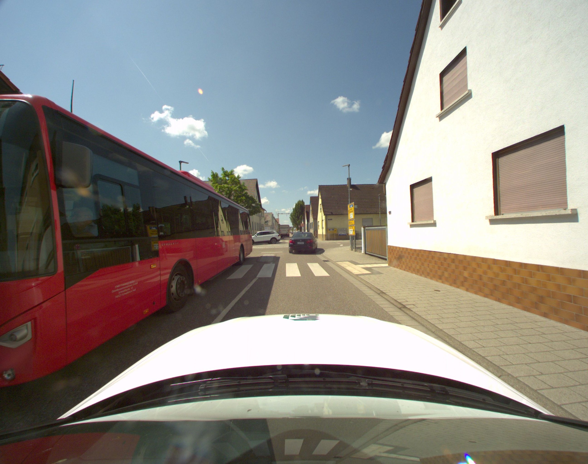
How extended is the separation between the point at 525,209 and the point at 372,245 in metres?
8.47

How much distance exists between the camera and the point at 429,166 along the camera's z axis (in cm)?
612

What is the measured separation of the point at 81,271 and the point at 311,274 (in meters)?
6.13

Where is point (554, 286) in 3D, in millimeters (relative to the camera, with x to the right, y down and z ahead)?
(3848, 830, 3299)

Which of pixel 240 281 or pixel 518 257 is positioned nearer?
pixel 518 257

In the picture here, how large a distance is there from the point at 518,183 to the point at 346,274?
496cm

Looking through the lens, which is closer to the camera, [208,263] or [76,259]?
[76,259]

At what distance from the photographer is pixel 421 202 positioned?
664 cm

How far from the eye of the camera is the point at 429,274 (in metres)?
6.26

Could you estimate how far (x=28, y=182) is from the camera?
2.05 meters

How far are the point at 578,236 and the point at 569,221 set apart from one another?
0.23m

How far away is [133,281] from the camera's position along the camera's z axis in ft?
10.2

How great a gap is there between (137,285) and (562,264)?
243 inches

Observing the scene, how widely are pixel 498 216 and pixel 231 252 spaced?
780 centimetres

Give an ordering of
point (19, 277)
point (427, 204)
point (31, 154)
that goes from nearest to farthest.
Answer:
point (19, 277) → point (31, 154) → point (427, 204)

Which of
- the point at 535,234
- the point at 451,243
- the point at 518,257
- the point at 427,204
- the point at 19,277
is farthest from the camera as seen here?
the point at 427,204

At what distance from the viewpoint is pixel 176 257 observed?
4.31 m

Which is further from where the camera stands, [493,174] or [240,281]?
[240,281]

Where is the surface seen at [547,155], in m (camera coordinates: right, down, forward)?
(3.87, -1.15, 3.41)

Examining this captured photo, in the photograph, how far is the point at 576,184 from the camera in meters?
3.05

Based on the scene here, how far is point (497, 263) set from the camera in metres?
4.16

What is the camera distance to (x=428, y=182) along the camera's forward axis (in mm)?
6342

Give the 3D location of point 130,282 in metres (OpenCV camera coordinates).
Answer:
(-2.31, 0.71, 3.03)
